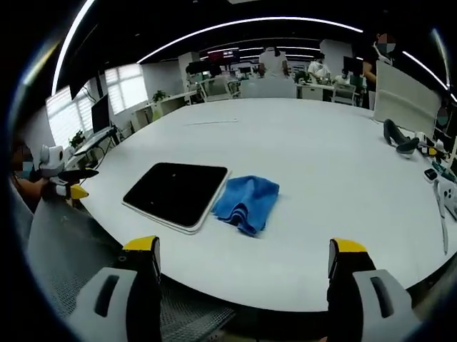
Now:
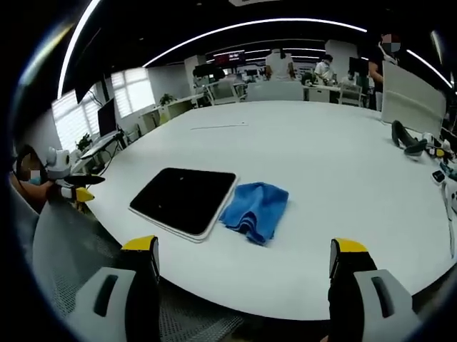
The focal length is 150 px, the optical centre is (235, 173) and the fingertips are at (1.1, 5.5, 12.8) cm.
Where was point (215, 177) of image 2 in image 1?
[207, 171]
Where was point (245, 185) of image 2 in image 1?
[237, 178]
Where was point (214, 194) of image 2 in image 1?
[206, 188]
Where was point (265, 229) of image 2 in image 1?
[257, 221]
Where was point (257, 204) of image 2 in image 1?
[248, 196]
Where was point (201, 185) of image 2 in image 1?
[193, 179]
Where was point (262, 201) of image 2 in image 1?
[253, 193]
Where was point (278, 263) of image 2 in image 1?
[271, 254]
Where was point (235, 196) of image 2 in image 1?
[226, 189]
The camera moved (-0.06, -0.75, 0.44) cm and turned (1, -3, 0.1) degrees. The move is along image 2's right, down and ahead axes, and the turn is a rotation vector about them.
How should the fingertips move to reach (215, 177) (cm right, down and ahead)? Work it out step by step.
In image 1: (207, 171)
Lens distortion: small
Corrected for the turn = (207, 171) rotated by (-1, 3, -0.1) degrees = (215, 174)
Disparity in y = 174 − 177 = -3 px, too small to triangulate
Depth by eye ≈ 31.9 cm
Right of the camera ≈ -4.4 cm
Down from the camera ≈ 1.0 cm
Offset = (right, down, depth) − fingertips = (-4.4, 1.0, 31.9) − (1.1, 5.5, 12.8) = (-5.5, -4.5, 19.1) cm
Between the fingers? no
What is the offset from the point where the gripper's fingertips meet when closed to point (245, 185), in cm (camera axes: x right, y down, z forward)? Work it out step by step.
In image 1: (237, 178)
Lens distortion: small
Corrected for the turn = (237, 178) rotated by (-1, 3, -0.1) degrees = (245, 181)
Disparity in y = 181 − 185 = -4 px, too small to triangulate
Depth by eye ≈ 25.8 cm
Right of the camera = (x − centre x) × depth / focal length = (245 − 235) × 25.8 / 150 = 1.7 cm
Down from the camera = (y − centre y) × depth / focal length = (185 − 173) × 25.8 / 150 = 2.1 cm
Offset = (right, down, depth) − fingertips = (1.7, 2.1, 25.8) − (1.1, 5.5, 12.8) = (0.6, -3.4, 13.0) cm
Between the fingers? no
